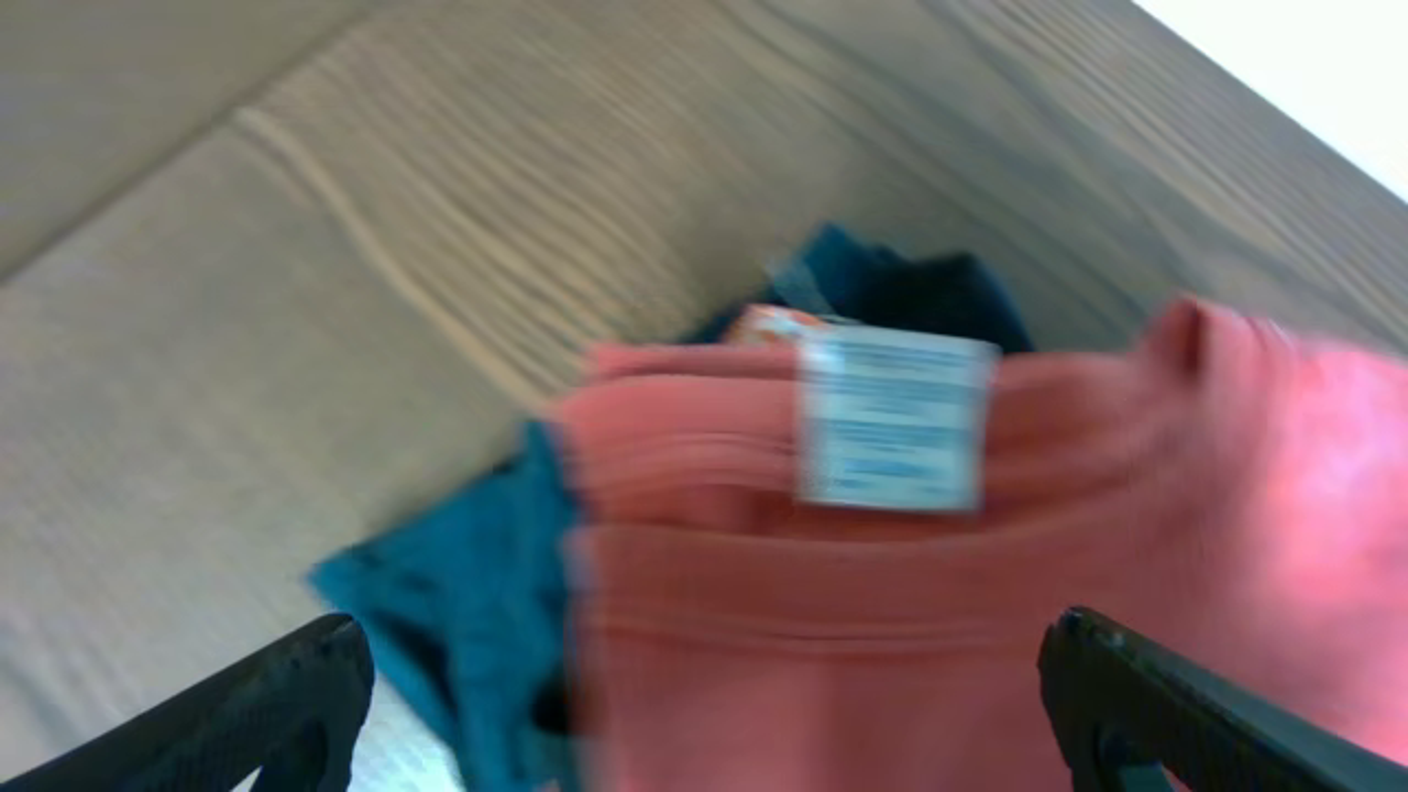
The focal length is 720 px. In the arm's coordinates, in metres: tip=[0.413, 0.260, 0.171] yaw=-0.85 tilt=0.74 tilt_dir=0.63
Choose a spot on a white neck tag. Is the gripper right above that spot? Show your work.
White neck tag: at (892, 414)
Where the gripper would land: (666, 617)
Gap right in the image ≈ 0.040 m
Gap up in the image ≈ 0.043 m
Image right, in the arm's axes = (cos(yaw), sin(yaw)) = (cos(-0.85), sin(-0.85)) = (0.660, -0.751)
Image up, in the arm's axes = (-sin(yaw), cos(yaw)) = (0.751, 0.660)
Move = gap right × image right + gap up × image up = 0.040 × (0.660, -0.751) + 0.043 × (0.751, 0.660) = (0.059, -0.002) m
New position = tip + move = (0.413, 0.260) + (0.059, -0.002) = (0.472, 0.258) m
Distance to move = √(0.059² + (-0.002)²) = 0.059 m
Lined up (within 0.02 m)? 0.059 ≥ 0.02, so no
